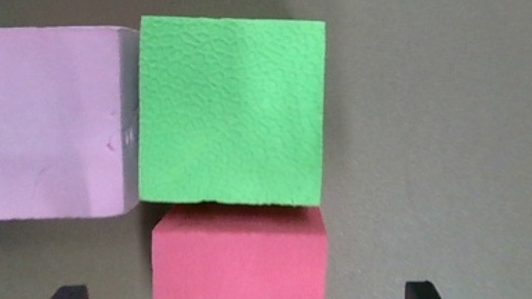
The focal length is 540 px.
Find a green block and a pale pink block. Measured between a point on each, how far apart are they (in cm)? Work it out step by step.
Green block: at (230, 86), depth: about 17.7 cm
Pale pink block: at (39, 103), depth: about 17.4 cm
Difference in the image plane: about 6.2 cm
Depth difference = 17.7 - 17.4 = 0.3 cm
Total distance = sqrt(difference in the image plane^2 + depth difference^2) = sqrt(6.2^2 + 0.3^2) = 6.2 cm
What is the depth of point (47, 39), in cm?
17.4
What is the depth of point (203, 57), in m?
0.176
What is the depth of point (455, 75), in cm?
23.8
